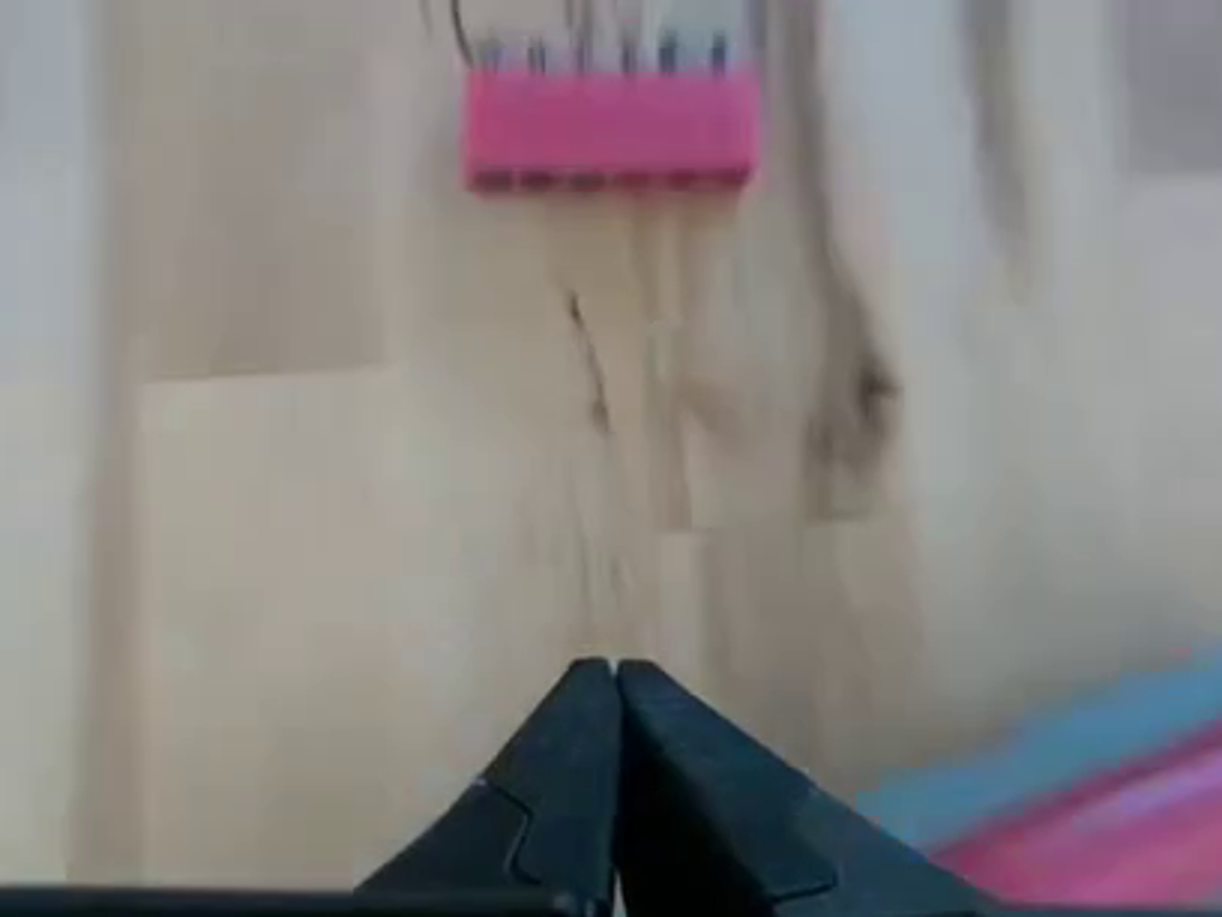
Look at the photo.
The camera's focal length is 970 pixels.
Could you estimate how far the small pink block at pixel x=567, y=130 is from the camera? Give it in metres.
I'd say 0.162 m.
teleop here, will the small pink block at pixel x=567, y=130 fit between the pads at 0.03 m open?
yes
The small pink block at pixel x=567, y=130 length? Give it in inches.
Roughly 1.9 in at its longest.
